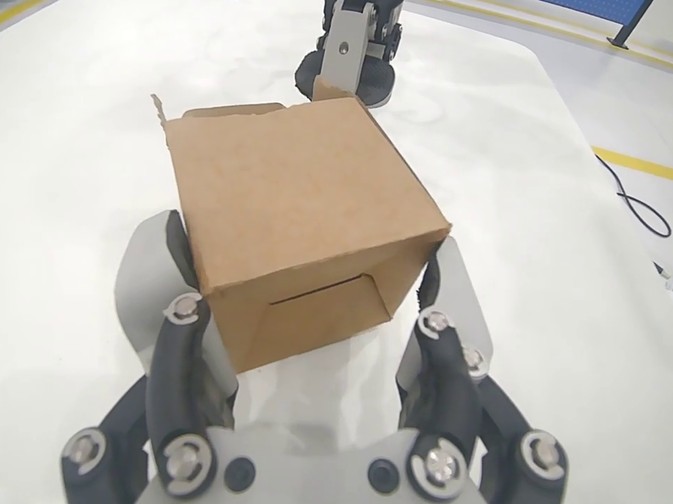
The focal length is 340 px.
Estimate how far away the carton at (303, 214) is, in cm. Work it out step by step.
Physical size ≈ 8.1 cm
Edge pixels: (192, 250), (417, 179)
Size in the image = sqrt((417 - 192)^2 + (250 - 179)^2) = 236 px
Distance from the camera = focal length * physical size / size in the image = 340 * 8.1 / 236 = 11.7 cm
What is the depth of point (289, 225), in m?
0.11
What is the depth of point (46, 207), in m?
0.19
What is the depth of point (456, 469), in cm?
5.7
